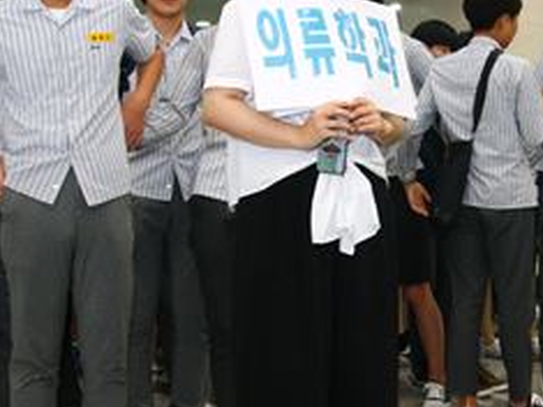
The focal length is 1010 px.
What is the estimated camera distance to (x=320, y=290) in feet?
6.76

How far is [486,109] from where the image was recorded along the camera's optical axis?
351 cm

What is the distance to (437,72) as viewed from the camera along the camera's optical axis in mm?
3589

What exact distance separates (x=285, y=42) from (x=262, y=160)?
0.82 ft

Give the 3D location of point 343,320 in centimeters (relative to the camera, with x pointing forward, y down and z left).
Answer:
(211, 24, -15)

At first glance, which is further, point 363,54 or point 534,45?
point 534,45

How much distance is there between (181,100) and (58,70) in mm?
538

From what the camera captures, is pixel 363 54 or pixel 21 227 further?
pixel 21 227

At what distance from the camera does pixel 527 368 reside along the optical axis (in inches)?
140

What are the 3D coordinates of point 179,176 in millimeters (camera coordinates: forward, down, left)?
(3200, -86, 286)

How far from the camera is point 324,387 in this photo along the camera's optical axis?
2069mm

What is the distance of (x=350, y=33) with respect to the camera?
2085 mm

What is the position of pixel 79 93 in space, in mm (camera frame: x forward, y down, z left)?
(2515, -272, 467)

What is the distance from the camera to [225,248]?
294 centimetres

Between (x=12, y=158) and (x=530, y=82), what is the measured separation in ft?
6.13

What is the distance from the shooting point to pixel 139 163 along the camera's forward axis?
319cm

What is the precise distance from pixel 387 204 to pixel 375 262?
13 centimetres

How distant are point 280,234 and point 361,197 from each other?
182mm

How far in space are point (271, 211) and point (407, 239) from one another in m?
2.05

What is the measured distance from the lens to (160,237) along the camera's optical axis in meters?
3.28

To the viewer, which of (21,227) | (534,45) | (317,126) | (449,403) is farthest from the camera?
(534,45)

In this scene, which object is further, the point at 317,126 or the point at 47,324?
the point at 47,324

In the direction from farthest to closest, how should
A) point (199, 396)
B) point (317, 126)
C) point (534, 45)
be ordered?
1. point (534, 45)
2. point (199, 396)
3. point (317, 126)
